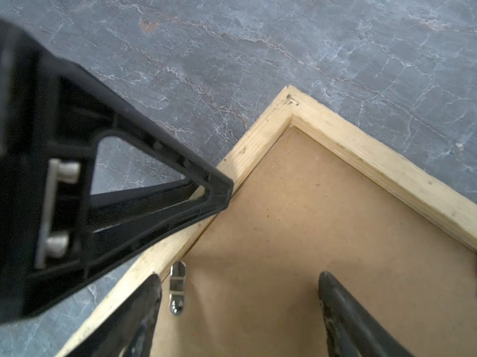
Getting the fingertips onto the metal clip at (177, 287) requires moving 3.2 centimetres left, 1.2 centimetres down and 0.8 centimetres forward.
